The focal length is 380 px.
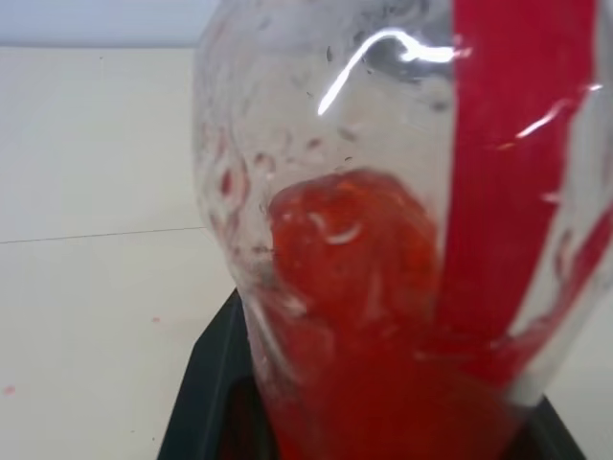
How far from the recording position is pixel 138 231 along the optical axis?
198mm

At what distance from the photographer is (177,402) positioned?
0.06 m
